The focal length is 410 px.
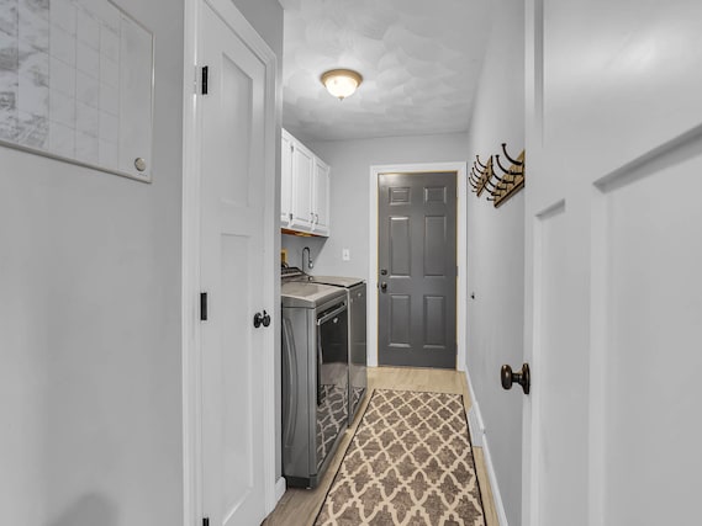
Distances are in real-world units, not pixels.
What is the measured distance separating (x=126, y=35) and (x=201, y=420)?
1.12 metres

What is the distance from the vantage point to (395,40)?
2.33 meters

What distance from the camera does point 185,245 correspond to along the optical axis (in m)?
1.25

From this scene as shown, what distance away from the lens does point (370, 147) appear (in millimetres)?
4291

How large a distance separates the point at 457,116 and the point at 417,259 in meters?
1.42

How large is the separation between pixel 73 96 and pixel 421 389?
10.7 feet

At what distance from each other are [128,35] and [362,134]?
3.33 metres

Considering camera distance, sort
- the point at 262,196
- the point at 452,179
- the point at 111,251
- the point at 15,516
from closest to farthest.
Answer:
the point at 15,516 → the point at 111,251 → the point at 262,196 → the point at 452,179

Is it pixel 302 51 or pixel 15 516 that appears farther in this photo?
pixel 302 51

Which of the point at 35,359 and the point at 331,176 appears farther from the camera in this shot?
the point at 331,176

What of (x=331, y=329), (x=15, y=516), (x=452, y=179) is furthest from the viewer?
(x=452, y=179)

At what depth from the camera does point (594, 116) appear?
502 mm

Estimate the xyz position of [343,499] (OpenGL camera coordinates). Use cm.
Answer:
(-3, -112, -194)

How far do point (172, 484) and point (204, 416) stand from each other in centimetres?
22

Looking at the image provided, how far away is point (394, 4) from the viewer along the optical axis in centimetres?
200

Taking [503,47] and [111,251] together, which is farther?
[503,47]

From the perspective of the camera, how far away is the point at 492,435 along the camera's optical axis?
203 centimetres

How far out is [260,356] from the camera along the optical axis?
5.92ft

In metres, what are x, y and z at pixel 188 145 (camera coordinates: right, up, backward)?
(-0.50, 0.36, -1.25)

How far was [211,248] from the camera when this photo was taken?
4.55 ft

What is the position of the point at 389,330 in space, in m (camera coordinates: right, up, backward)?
(0.40, -0.71, -4.28)

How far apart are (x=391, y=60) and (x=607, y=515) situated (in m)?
2.63

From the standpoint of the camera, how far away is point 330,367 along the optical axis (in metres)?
2.28
